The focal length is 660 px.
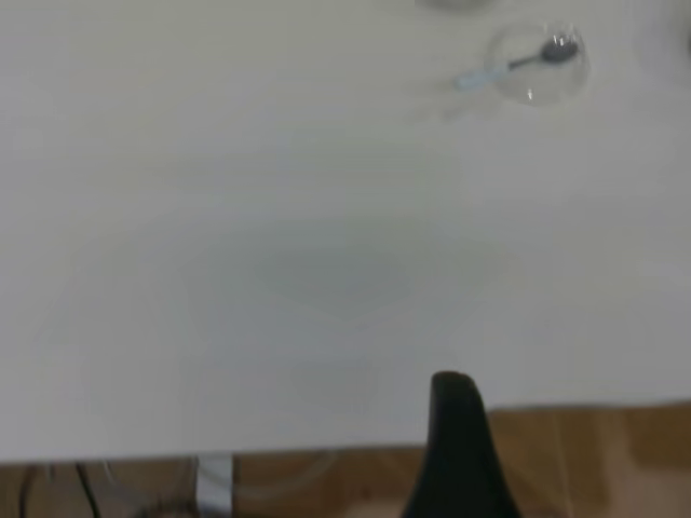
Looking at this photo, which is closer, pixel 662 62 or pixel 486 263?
pixel 486 263

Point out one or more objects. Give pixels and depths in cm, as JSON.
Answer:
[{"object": "spoon", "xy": [485, 75], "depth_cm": 57.5}]

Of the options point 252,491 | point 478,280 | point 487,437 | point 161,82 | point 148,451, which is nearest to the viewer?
point 487,437

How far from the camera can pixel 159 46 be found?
1.929 ft

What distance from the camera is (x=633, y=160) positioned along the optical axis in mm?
549

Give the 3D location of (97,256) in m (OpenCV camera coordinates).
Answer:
(-0.196, -0.008, 0.511)

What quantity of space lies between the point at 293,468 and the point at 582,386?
82.3 cm

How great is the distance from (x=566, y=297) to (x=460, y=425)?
426 mm

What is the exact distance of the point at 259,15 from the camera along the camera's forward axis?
1.980 feet

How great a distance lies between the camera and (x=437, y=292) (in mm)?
503

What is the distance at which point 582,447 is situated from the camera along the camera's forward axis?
1.238 meters

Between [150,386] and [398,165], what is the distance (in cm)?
25.9

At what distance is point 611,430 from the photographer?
125.2 cm

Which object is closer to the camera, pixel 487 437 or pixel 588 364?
pixel 487 437

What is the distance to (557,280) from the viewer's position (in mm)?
508

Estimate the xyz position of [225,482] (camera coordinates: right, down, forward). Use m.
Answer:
(-0.229, 0.388, 1.193)

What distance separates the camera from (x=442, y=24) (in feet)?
1.978

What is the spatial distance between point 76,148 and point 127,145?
4.2cm
